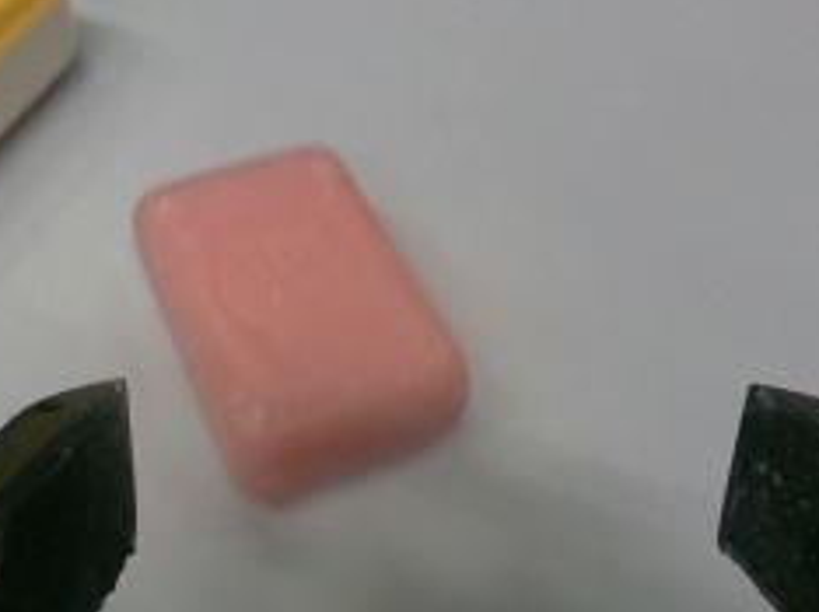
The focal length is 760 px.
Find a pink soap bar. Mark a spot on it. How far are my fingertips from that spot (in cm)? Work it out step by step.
Where the fingertips would meet: at (412, 435), depth ≈ 11.2 cm
Pink soap bar: at (320, 351), depth ≈ 15.1 cm
Ahead = object depth − fingertip depth = 15.1 − 11.2 = 3.9 cm
Right of the fingertips ≈ -1.5 cm
Down from the fingertips ≈ -1.4 cm
Total distance = √(ahead² + right² + down²) = √(3.9² + (-1.5)² + (-1.4)²) = 4.4 cm
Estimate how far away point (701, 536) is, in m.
0.166
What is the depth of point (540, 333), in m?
0.193
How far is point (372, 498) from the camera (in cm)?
16.8
